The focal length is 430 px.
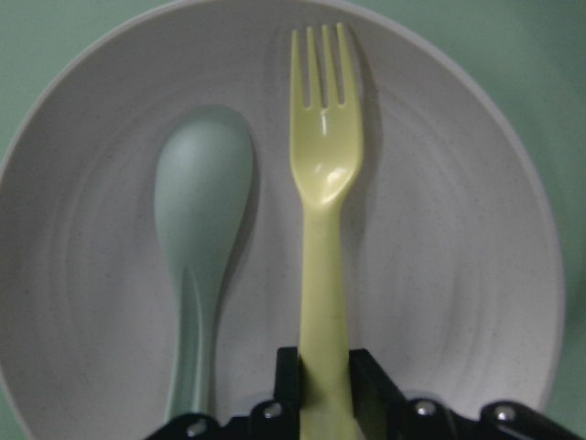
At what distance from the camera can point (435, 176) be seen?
0.146 m

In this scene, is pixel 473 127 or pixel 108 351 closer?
pixel 473 127

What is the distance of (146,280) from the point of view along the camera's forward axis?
0.559 feet

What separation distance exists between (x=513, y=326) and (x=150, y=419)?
0.459 feet

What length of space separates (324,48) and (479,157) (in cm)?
6.2

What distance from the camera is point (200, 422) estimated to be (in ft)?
0.361

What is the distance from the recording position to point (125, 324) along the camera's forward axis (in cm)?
17.2

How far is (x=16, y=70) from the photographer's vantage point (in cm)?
18.0

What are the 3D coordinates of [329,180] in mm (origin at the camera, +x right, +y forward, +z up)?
(12, 151, 15)

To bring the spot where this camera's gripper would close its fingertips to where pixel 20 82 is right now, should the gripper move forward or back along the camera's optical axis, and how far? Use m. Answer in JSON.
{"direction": "forward", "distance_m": 0.019}

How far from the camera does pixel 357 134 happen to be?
149 mm

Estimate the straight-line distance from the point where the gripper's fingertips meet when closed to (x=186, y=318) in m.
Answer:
0.058

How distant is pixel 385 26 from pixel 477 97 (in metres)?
0.034

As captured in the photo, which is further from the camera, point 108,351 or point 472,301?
point 108,351

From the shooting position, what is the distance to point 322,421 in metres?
0.144

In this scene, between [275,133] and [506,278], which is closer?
[506,278]

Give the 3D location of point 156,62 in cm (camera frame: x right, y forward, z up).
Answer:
(-4.8, 14.9, 5.6)

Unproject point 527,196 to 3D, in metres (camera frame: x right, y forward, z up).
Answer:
(0.069, 0.126, 0.007)

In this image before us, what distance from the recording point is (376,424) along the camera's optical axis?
0.400 feet

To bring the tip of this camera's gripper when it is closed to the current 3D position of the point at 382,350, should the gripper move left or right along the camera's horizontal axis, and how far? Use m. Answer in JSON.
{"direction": "right", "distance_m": 0.020}

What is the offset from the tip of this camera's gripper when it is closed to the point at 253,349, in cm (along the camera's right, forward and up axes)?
(-2.8, 0.3, 0.8)

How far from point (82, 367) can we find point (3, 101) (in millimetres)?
118

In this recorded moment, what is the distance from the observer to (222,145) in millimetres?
155

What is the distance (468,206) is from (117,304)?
0.453ft

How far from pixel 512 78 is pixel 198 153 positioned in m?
0.113
